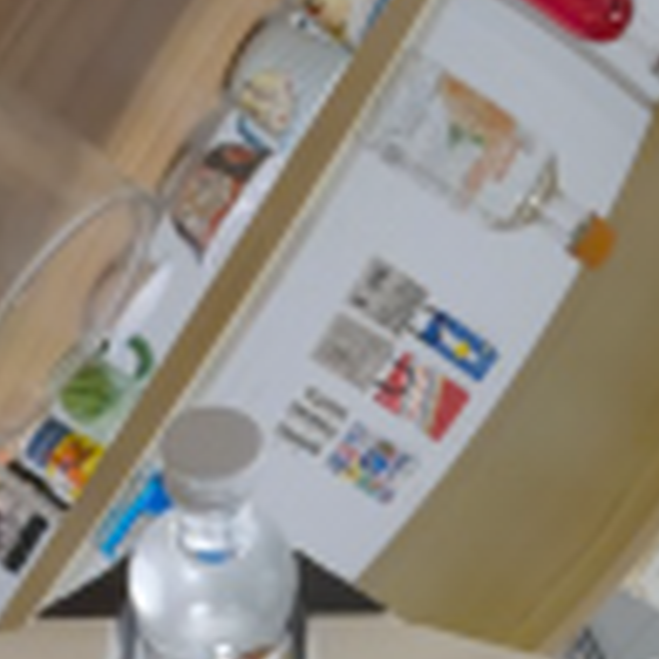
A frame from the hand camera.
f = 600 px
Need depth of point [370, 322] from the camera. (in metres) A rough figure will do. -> 2.0
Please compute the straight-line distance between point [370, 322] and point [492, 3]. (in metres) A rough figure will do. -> 1.2
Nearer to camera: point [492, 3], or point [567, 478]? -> point [567, 478]
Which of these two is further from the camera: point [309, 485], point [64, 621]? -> point [309, 485]
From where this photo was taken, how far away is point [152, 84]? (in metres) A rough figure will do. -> 0.4
